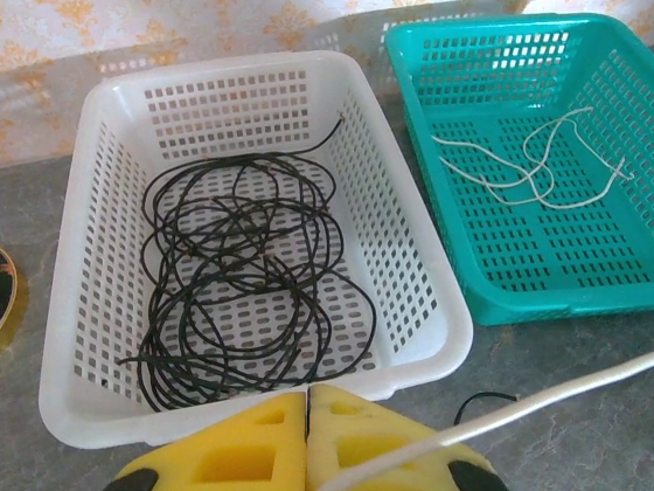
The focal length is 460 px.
Operator: What distance separates the surface at (115, 229) from the camera?
A: 38 cm
B: 20 cm
Robot: A: 38 cm
Operator: Give the depth of the surface at (581, 324) relative to the camera.
A: 9 cm
B: 19 cm
C: 41 cm
Robot: C: 41 cm
Operator: How distant is the surface at (581, 324) from the surface at (449, 101)?
A: 29 cm
B: 48 cm
C: 18 cm
Robot: A: 29 cm
Operator: which is nearer, the surface at (37, 223) or the surface at (449, 101)
A: the surface at (37, 223)
B: the surface at (449, 101)
Robot: A: the surface at (37, 223)
Operator: how far the surface at (115, 229) from the surface at (37, 223)
A: 8 cm
B: 15 cm
Robot: B: 15 cm
Operator: How far from the surface at (565, 442) is the surface at (307, 441)?
A: 19 cm
B: 36 cm
C: 10 cm
D: 66 cm
Robot: B: 36 cm
